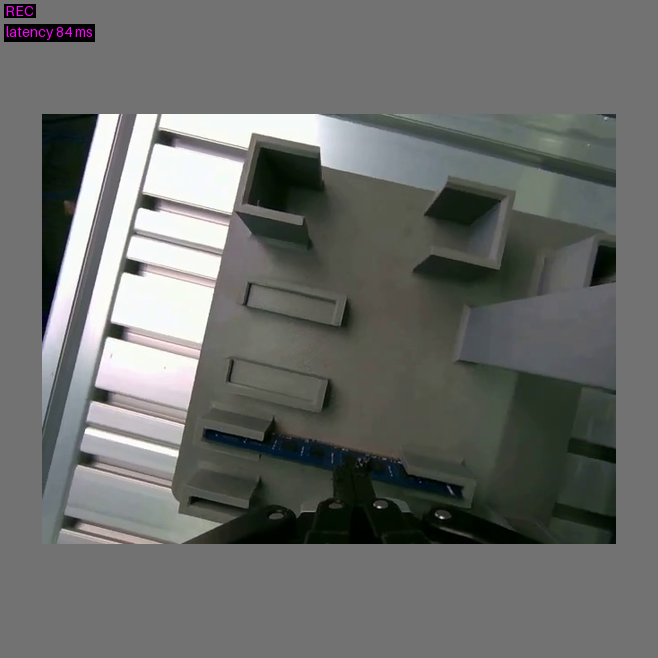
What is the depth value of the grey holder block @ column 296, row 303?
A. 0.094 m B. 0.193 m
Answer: B. 0.193 m
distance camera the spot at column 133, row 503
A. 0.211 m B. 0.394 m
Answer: A. 0.211 m
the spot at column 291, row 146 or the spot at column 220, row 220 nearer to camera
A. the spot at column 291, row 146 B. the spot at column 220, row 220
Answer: A. the spot at column 291, row 146
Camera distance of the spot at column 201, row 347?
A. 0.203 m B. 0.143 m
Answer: A. 0.203 m
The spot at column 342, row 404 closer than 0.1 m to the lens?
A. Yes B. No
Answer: B. No
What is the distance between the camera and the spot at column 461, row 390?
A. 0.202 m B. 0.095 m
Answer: A. 0.202 m
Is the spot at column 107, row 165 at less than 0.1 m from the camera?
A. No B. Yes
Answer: A. No
